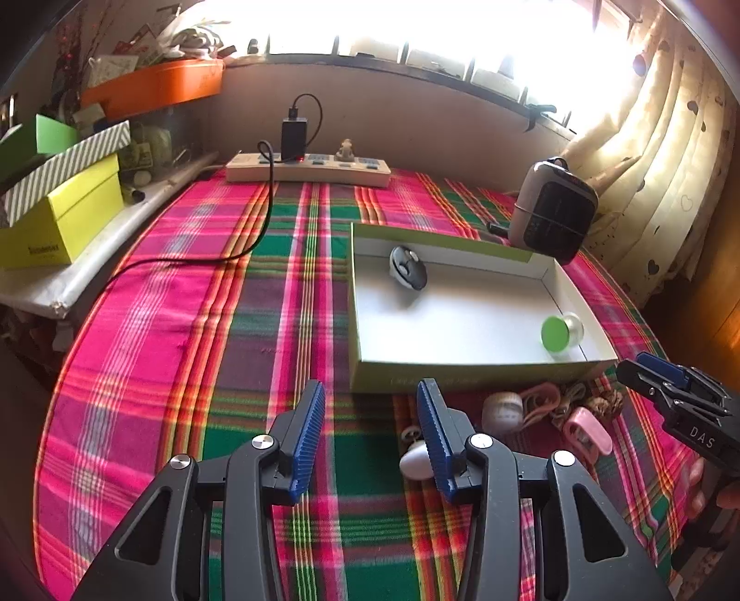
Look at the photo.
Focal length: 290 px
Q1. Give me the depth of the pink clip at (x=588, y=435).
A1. 14.4 centimeters.

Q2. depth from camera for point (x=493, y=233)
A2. 37.0 centimeters.

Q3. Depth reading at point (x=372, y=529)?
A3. 11.5 centimeters.

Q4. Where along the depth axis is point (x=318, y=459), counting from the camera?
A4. 13.7 centimeters.

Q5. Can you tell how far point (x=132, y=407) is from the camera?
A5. 12.6 centimeters.

